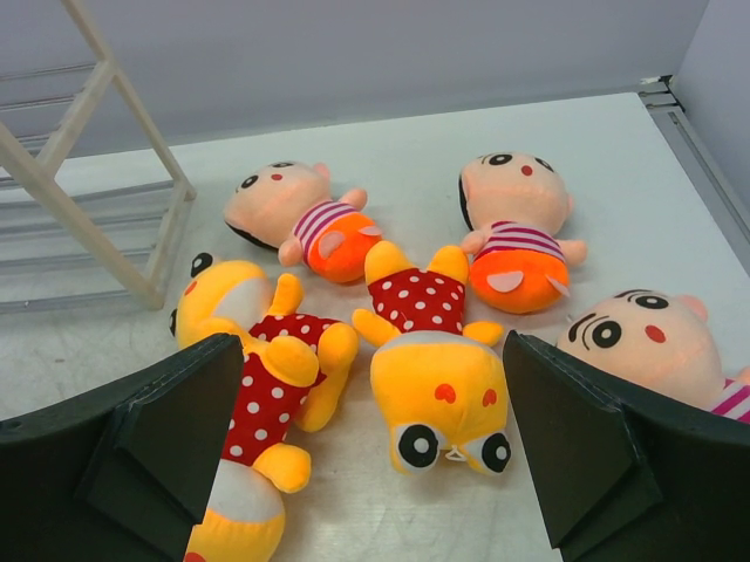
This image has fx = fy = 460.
For alignment with the pink stuffed toy at 649,338, would you move the gripper left or right?

Right, as far as I can tell.

Along the gripper's pointing direction, how far is the fingertip plane from the red dotted dress at 266,406? No need to be exact.

Roughly 61 millimetres ahead of the tips.

What's the along-axis gap between the gripper tips and the pink stuffed toy at 649,338? No need to be exact.

Estimated 91 millimetres.

Is the target, the yellow-orange stuffed toy at 436,369, left or right of where the fingers are?

Should be right.

Is the red dotted dress at 266,406 to your left, gripper-wise? Answer yes or no.

Yes.

Approach-axis distance from fingertips to the yellow-orange stuffed toy at 436,369, please. No need to be exact.

The yellow-orange stuffed toy at 436,369 is 82 millimetres ahead.

